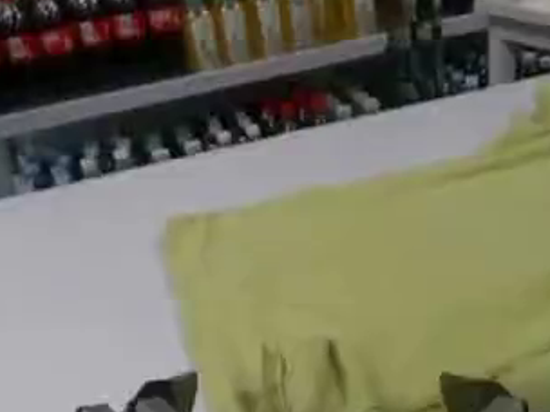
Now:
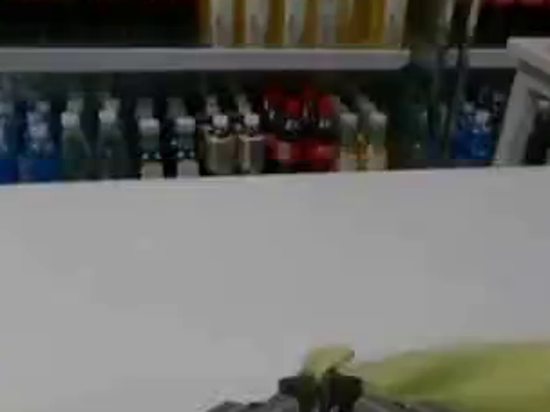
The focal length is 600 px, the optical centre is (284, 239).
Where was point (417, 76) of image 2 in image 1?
[399, 57]
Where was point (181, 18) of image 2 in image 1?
[170, 51]
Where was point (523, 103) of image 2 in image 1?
[500, 55]
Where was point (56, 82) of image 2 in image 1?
[72, 135]
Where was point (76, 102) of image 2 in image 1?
[92, 148]
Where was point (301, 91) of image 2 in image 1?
[293, 94]
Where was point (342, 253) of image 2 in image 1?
[314, 184]
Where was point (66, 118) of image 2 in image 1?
[84, 163]
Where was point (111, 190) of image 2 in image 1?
[116, 182]
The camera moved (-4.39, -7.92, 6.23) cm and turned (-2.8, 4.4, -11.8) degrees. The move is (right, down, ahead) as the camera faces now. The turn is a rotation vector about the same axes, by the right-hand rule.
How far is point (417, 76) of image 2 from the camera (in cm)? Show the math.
In image 1: (399, 57)
Lens distortion: small
With the camera's turn undone = (399, 57) rotated by (2.8, -4.4, 11.8) degrees = (391, 50)
Parallax in x = 391 - 417 = -26 px
Pixels from centre = 391 - 284 = 107 px
Depth = (focal length × move right - pixels from centre × move ahead) / parallax = (600 × (-4.39) - 107 × 6.23) / (-26) = (-2634 - 666.61) / (-26) = -3300.61 / (-26) = 126.9 cm
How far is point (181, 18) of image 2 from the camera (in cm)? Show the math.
In image 1: (170, 51)
Lens distortion: small
With the camera's turn undone = (170, 51) rotated by (2.8, -4.4, 11.8) degrees = (165, -10)
Parallax in y = -10 - 18 = -28 px
Pixels from centre = -10 - 239 = -249 px
Depth = (focal length × move down - pixels from centre × move ahead) / parallax = (600 × (-7.92) - (-249) × 6.23) / (-28) = (-4752 - (-1551.27)) / (-28) = -3200.73 / (-28) = 114.3 cm
